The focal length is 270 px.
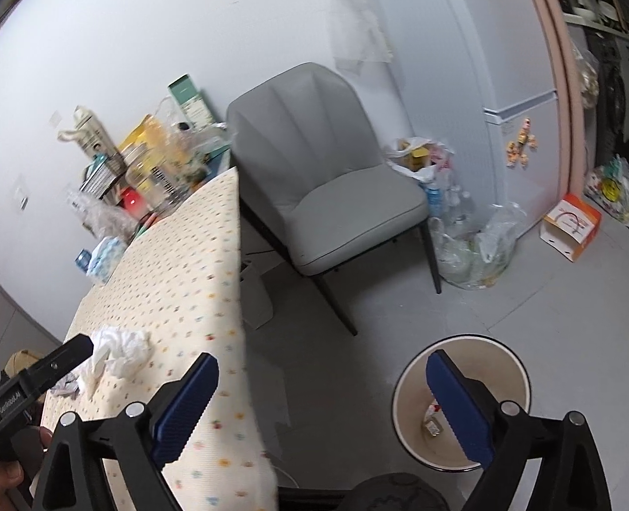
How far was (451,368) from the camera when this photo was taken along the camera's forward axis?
8.8cm

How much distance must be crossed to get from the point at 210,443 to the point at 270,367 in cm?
100.9

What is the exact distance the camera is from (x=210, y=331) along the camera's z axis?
0.798ft

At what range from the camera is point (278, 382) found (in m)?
1.025

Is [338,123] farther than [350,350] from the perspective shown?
No

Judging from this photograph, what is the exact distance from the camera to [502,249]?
74.7 centimetres

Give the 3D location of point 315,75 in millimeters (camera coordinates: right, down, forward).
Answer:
(-2, -659, 838)

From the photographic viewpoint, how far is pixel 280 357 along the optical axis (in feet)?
3.643

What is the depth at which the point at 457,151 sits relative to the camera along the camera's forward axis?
0.902 metres

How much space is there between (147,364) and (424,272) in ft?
3.423

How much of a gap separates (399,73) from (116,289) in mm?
1201

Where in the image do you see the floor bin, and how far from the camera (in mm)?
[414,371], 439 mm

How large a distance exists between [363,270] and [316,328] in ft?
1.092

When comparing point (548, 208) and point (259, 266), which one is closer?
point (548, 208)

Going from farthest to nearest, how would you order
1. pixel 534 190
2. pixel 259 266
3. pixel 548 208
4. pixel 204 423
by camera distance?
pixel 259 266
pixel 548 208
pixel 534 190
pixel 204 423

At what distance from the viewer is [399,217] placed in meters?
0.706

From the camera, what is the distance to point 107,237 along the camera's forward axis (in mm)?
625

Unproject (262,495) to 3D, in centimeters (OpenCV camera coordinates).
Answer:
(-4.1, 17.6, 14.0)
